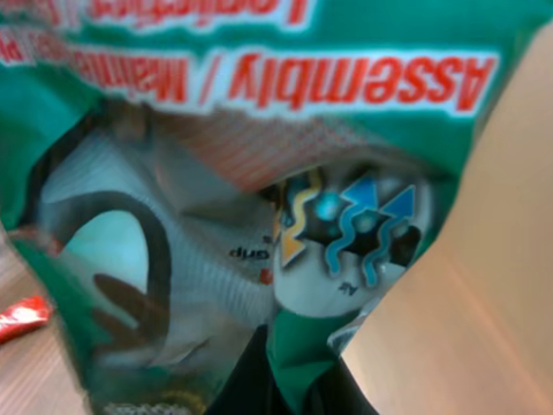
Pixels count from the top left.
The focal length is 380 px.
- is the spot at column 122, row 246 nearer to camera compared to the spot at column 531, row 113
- yep
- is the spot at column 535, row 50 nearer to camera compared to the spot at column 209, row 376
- nope
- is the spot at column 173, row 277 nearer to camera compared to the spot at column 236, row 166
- nope
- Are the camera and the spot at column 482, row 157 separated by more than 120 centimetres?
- nope
